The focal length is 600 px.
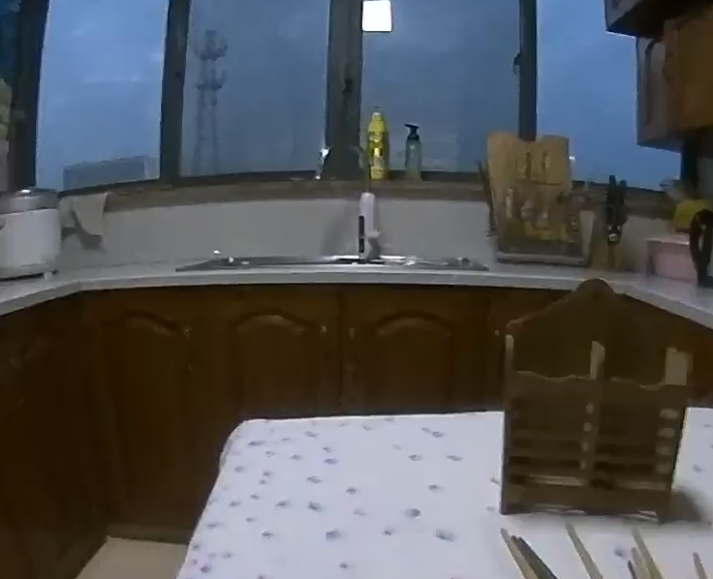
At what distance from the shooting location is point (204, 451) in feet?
5.058

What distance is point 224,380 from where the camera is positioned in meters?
1.516

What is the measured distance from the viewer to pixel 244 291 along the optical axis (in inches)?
58.79

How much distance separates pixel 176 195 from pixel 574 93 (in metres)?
1.399

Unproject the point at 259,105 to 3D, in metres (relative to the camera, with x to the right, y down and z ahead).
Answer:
(-0.340, -0.652, 2.065)

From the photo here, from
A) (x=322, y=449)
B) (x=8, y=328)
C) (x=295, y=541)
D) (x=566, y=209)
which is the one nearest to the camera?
(x=295, y=541)

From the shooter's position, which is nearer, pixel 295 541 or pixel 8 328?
pixel 295 541

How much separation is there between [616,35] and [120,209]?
185.6 centimetres

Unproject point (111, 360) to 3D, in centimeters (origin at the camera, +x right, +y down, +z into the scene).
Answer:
(-65.1, 16.7, 153.5)

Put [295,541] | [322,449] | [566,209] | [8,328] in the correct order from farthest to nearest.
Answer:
[566,209] > [8,328] > [322,449] > [295,541]

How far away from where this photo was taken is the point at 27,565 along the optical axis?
1162 mm

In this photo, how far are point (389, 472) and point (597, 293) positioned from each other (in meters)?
0.240

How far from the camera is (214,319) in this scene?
1503 mm

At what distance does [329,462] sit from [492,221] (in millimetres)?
1489

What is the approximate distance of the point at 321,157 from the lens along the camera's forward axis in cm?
204.6

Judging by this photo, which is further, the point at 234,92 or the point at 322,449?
the point at 234,92

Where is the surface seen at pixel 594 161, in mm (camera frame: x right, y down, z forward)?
(814, -476, 2013)

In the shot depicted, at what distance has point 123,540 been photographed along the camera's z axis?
5.223ft

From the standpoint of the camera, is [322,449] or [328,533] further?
[322,449]

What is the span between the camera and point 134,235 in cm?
202.1

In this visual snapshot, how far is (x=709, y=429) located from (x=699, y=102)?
128.2 centimetres

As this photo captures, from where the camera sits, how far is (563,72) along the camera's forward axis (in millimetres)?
1976

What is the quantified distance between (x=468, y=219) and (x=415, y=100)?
441 mm
